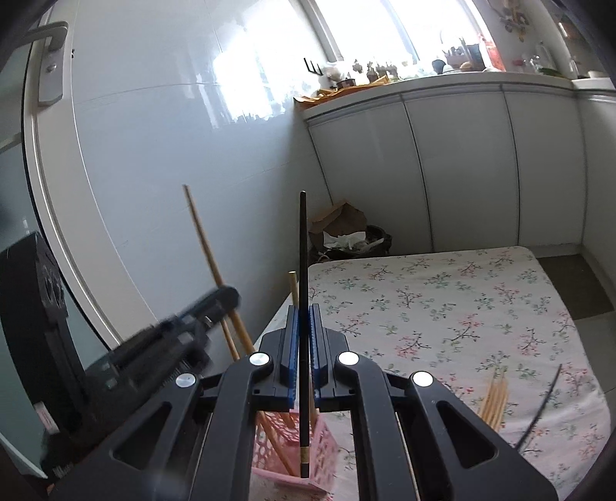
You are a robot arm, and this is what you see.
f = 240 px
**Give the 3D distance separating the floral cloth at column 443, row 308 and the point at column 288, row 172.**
about 62.7 centimetres

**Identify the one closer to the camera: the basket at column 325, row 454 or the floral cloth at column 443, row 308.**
the basket

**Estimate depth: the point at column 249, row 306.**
about 59.5 centimetres

